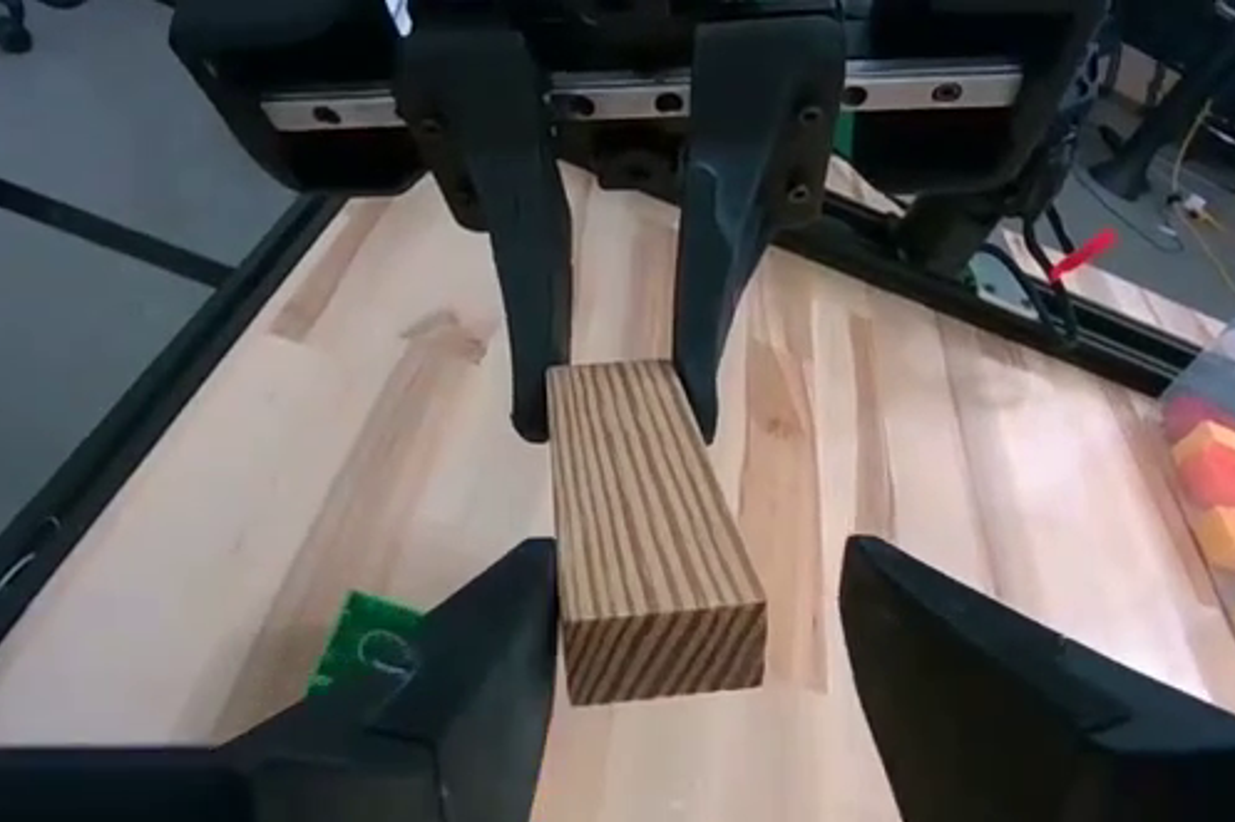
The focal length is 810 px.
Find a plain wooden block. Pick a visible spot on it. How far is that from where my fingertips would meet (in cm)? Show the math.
Where the fingertips would meet: pixel (720, 580), depth ~ 10.9 cm
Plain wooden block: pixel (659, 592), depth ~ 9.3 cm
Ahead = object depth - fingertip depth = 9.3 - 10.9 = -1.6 cm
Right of the fingertips ~ -0.8 cm
Down from the fingertips ~ -0.1 cm
Distance = sqrt(ahead**2 + right**2 + down**2) = sqrt((-1.6)**2 + (-0.8)**2 + (-0.1)**2) = 1.8 cm
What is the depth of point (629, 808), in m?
0.267
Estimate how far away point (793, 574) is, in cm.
36.2
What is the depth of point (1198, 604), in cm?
45.4
